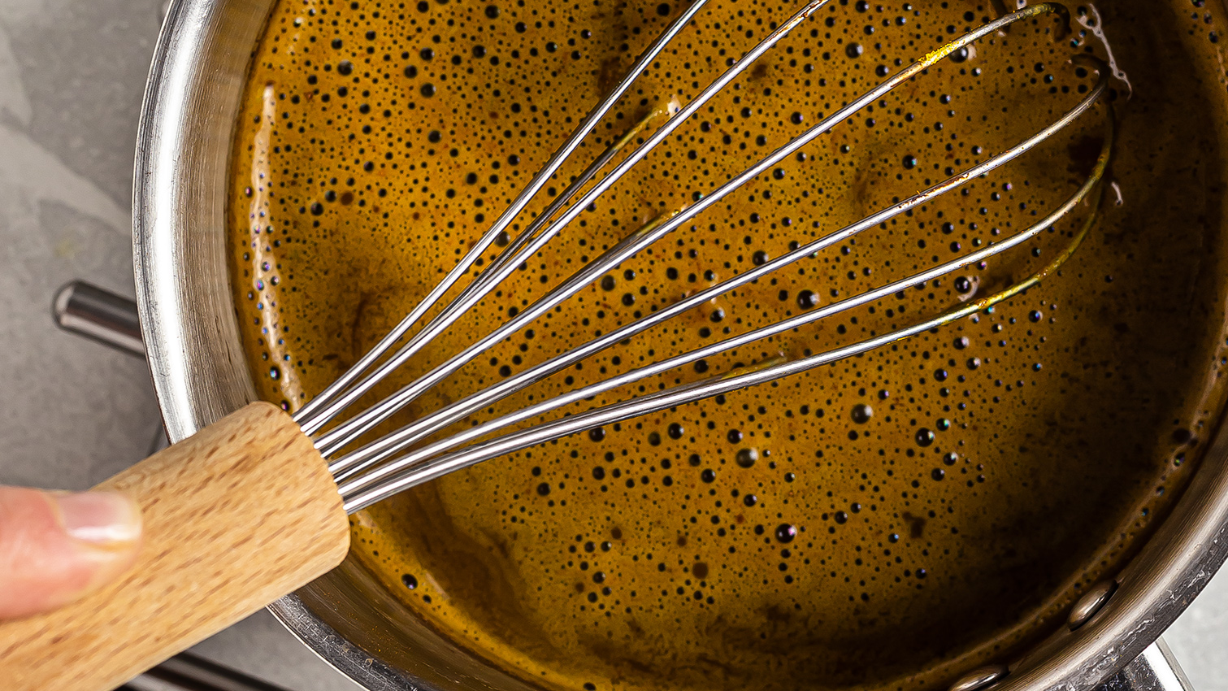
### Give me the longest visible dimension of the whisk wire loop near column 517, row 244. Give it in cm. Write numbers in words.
twelve centimetres

